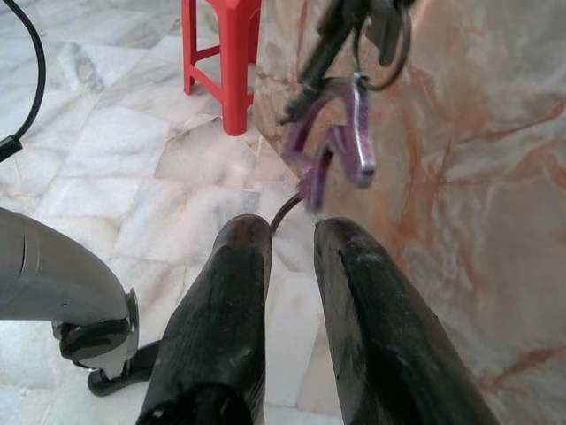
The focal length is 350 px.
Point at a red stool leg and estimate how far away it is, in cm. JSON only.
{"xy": [233, 26], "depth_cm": 95.1}
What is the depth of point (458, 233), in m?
0.483
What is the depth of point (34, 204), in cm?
99.1
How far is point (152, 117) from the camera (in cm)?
123.6
